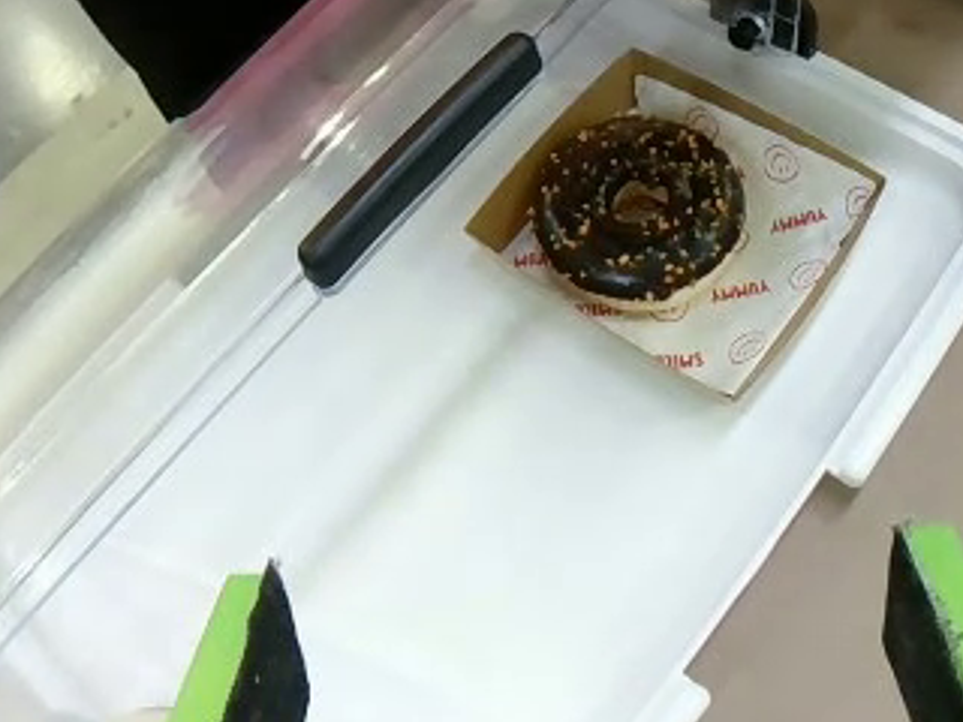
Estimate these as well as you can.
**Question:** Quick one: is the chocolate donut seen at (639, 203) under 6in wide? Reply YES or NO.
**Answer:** YES.

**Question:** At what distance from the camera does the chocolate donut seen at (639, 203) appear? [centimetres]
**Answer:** About 48.1cm.

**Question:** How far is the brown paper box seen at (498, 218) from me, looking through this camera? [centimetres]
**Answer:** About 48.2cm.

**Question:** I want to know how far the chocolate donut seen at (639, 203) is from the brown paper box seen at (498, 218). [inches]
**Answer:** About 2.5in.

